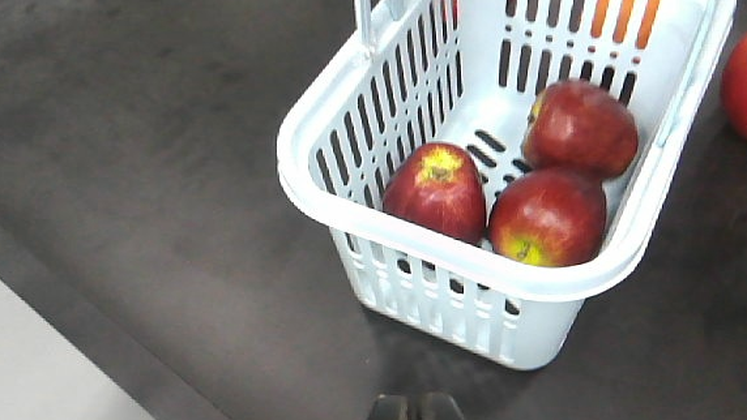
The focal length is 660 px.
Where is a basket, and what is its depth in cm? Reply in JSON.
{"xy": [432, 68], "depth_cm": 47.4}
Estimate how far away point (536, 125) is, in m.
0.48
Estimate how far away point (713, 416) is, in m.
0.41
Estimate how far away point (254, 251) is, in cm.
50.5
